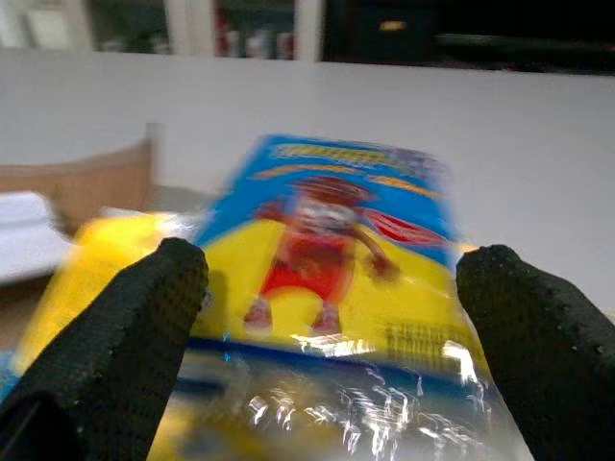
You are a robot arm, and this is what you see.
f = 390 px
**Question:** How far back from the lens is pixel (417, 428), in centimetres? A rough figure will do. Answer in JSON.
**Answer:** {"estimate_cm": 11}

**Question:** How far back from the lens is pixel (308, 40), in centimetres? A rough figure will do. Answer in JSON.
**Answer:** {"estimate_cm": 110}

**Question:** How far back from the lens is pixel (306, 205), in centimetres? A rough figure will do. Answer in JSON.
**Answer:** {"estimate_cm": 15}

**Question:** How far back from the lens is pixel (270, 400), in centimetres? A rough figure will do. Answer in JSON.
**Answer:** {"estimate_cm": 11}

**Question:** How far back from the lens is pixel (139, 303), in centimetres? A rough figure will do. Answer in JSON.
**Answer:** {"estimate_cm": 7}

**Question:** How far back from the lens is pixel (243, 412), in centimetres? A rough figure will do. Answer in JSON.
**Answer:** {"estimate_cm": 11}

